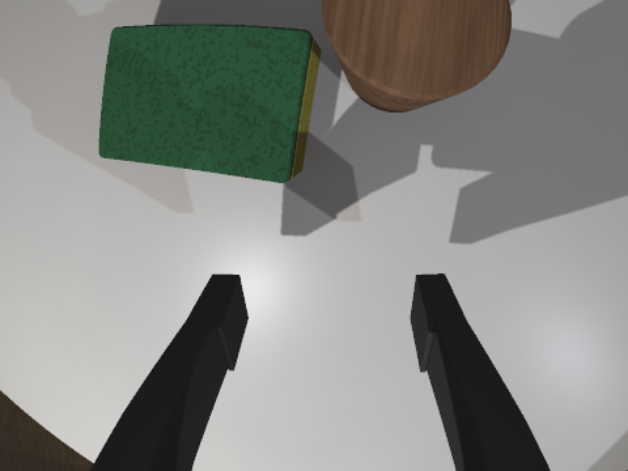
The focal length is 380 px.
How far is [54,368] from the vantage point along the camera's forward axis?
260 millimetres

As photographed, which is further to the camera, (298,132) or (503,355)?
(503,355)

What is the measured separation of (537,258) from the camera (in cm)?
17.9

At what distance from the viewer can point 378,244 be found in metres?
0.189

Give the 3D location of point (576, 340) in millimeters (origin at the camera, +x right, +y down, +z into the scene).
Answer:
(163, 67, 188)

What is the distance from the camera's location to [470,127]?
0.166m

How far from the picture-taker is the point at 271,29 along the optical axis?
134 mm

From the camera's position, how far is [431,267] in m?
0.189

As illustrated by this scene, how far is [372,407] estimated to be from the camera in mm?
220

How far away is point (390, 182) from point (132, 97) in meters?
0.129

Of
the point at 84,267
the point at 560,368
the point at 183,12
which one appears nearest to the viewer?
the point at 183,12

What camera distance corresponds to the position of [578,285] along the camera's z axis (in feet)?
0.587

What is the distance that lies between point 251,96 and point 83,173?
0.134 metres

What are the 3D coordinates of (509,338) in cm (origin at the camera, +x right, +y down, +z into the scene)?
(11.4, 6.1, 19.4)

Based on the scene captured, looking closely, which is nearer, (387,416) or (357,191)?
(357,191)

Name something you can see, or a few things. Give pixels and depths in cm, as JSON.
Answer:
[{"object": "cylinder", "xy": [416, 47], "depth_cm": 8.0}, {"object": "sponge", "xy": [209, 98], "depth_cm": 14.5}]

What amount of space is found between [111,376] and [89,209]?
0.130 m

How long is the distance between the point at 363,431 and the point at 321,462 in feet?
0.157
